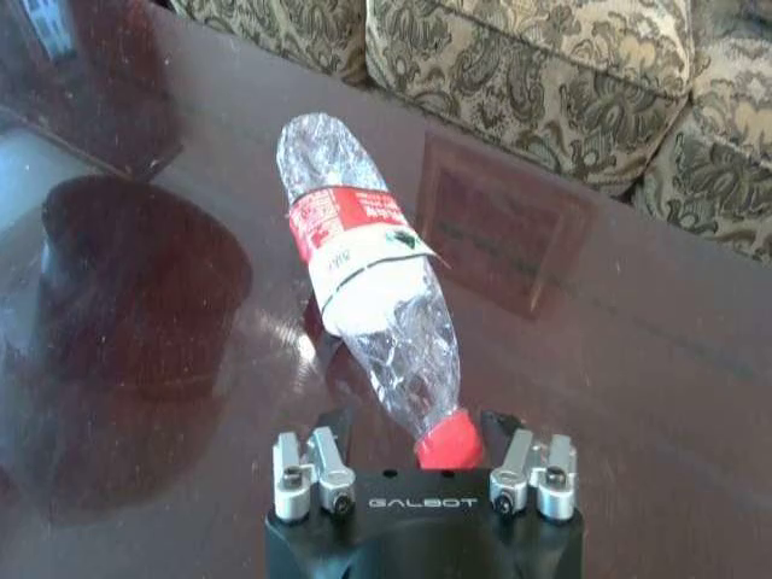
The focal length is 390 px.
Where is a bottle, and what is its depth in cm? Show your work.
Pixel: (374, 280)
Endpoints: (322, 313), (434, 275)
Size in pixels = √((434 - 322)² + (313 - 275)²) = 118 px
Actual size ≈ 6.3 cm
Distance = focal length · actual size / size in pixels = 390 · 6.3 / 118 = 20.8 cm
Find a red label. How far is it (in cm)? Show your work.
Pixel: (328, 211)
Endpoints: (293, 233), (390, 196)
Size in pixels = √((390 - 293)² + (233 - 196)²) = 104 px
Actual size ≈ 6.2 cm
Distance = focal length · actual size / size in pixels = 390 · 6.2 / 104 = 23.2 cm
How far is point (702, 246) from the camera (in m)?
0.337
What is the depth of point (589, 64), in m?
0.600
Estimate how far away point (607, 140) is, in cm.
63.8
